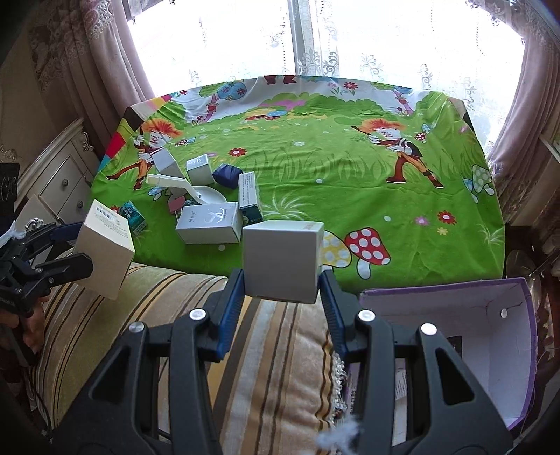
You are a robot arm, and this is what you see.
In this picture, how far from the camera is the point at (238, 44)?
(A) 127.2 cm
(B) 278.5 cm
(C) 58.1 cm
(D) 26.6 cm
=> C
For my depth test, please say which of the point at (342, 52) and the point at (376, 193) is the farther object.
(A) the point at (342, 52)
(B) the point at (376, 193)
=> A
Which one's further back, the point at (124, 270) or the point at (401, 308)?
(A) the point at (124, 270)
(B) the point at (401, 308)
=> B
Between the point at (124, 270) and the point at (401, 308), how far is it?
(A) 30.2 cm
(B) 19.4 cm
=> A
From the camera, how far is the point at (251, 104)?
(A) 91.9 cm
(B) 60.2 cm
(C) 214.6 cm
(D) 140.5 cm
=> B
